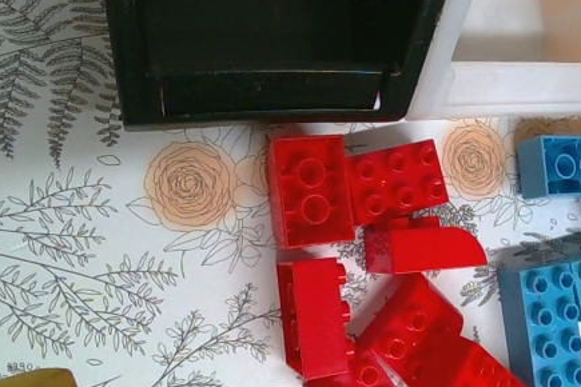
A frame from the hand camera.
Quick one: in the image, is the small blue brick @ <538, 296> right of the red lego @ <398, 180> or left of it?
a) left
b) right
b
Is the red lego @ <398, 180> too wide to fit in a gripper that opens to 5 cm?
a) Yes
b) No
b
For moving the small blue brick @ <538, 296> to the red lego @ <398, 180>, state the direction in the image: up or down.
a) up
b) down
a
